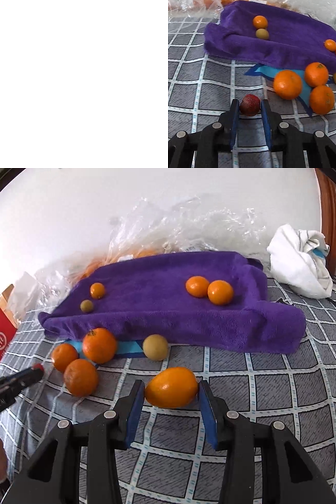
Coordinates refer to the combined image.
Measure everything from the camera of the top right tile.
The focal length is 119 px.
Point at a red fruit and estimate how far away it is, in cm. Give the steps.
Position in the image: (250, 105)
Endpoints: (247, 116), (254, 94)
Size in the image = sqrt((254 - 247)**2 + (116 - 94)**2) = 23 px
Physical size ~ 2.4 cm
Depth = focal length * physical size / size in the image = 119 * 2.4 / 23 = 12.4 cm
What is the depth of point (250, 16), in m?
0.265
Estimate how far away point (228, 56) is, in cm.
17.7
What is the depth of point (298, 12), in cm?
33.7
